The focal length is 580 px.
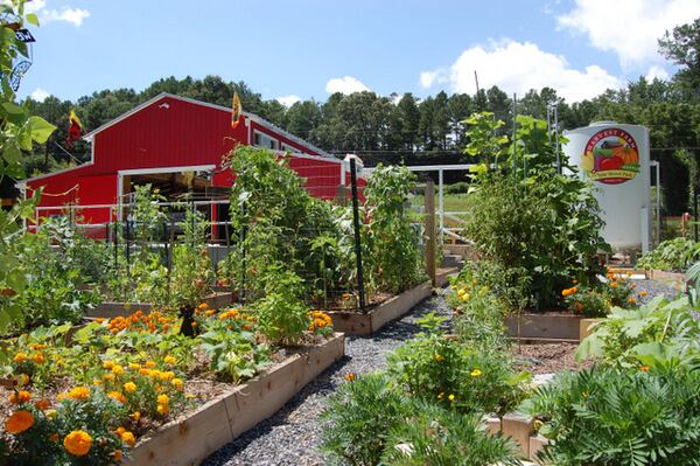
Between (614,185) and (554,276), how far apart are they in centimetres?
955

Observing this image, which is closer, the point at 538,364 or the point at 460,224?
the point at 538,364

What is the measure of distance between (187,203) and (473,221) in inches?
153

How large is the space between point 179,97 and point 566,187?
17.3 meters

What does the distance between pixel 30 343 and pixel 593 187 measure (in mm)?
5381

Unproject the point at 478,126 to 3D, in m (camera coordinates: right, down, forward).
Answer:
(1.56, -1.29, 6.98)

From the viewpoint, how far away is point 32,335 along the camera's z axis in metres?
3.77

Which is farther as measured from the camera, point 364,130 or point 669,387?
point 364,130

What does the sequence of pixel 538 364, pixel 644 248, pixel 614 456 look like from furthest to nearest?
1. pixel 644 248
2. pixel 538 364
3. pixel 614 456

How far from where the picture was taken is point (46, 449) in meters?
2.06

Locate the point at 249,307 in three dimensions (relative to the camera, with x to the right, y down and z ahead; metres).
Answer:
(-0.86, 0.63, 4.89)

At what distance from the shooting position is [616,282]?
567 centimetres

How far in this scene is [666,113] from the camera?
4050cm

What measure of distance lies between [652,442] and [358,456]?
3.62 ft

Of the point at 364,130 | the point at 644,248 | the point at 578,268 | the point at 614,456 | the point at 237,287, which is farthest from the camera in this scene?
the point at 364,130

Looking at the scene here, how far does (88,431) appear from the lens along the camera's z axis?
2180mm

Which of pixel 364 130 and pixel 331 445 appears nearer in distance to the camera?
pixel 331 445

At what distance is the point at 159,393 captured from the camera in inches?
111

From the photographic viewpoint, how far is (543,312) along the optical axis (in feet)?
18.1

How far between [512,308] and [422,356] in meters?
2.81

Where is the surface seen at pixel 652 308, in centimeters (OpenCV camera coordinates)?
(169, 42, 321)

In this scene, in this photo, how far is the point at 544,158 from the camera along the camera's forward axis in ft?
21.5

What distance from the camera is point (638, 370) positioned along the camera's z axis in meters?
2.39
